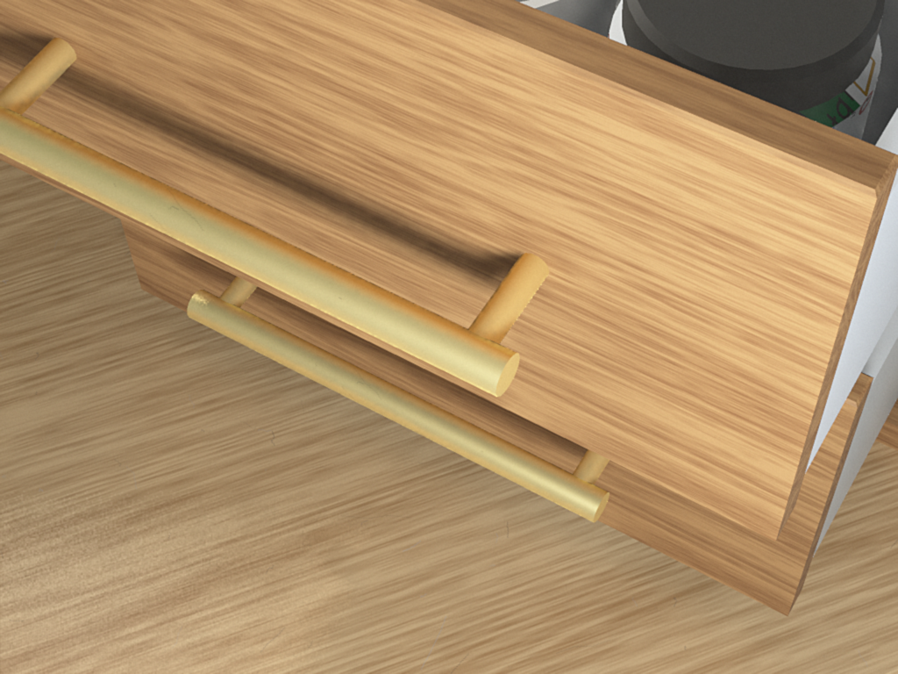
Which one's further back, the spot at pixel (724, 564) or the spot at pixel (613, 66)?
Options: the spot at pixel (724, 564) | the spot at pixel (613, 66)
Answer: the spot at pixel (724, 564)
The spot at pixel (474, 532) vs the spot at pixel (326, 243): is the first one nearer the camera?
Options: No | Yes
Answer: No
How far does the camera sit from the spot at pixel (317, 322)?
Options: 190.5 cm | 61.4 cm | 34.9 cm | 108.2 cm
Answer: 61.4 cm
